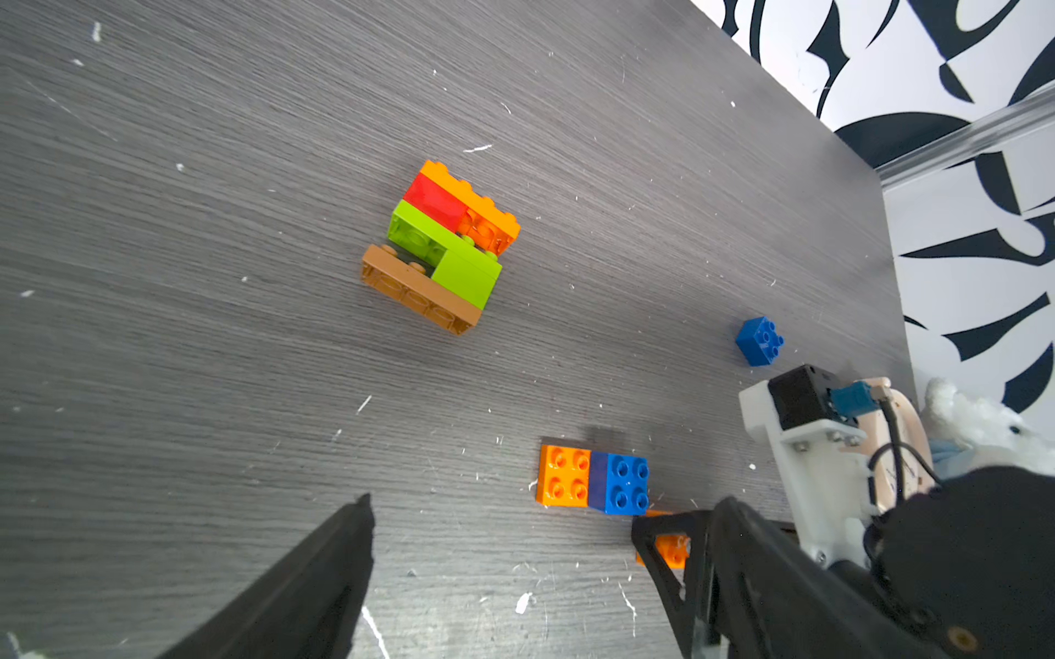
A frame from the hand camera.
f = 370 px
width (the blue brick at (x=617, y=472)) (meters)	0.037
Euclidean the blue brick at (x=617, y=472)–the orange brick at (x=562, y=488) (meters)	0.034
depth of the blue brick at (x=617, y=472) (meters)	0.220
